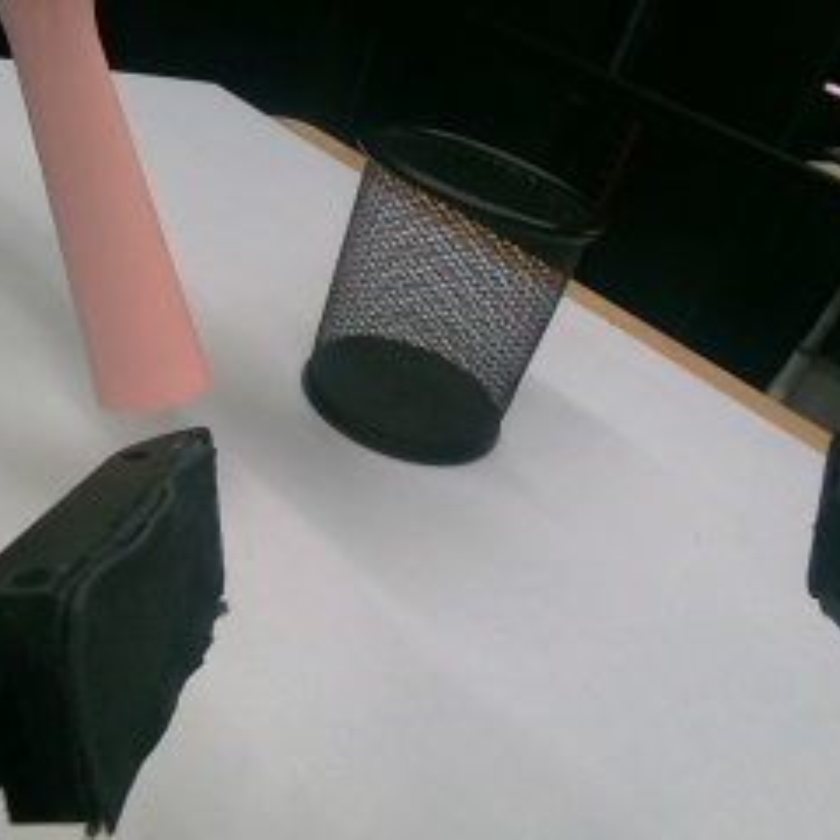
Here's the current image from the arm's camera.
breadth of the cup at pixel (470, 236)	3.0 inches
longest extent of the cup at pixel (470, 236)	4.9 inches
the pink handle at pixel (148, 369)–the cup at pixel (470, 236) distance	4.0 inches
